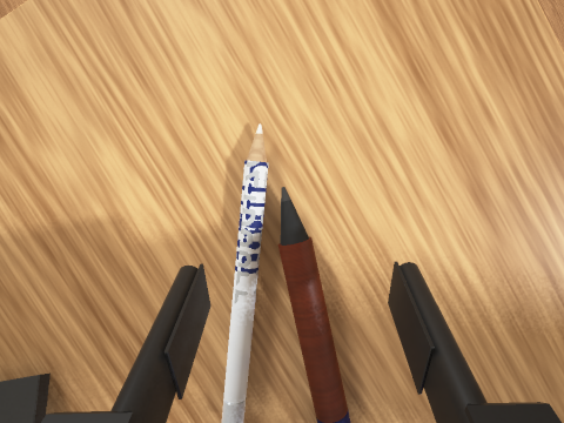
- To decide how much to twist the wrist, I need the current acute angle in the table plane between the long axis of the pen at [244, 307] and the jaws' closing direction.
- about 83°
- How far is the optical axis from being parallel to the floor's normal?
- about 9°
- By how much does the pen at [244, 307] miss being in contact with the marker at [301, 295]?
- about 7 mm
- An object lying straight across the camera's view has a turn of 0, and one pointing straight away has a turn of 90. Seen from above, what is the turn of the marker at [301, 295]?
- about 78°
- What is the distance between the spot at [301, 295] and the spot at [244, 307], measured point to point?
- about 27 mm
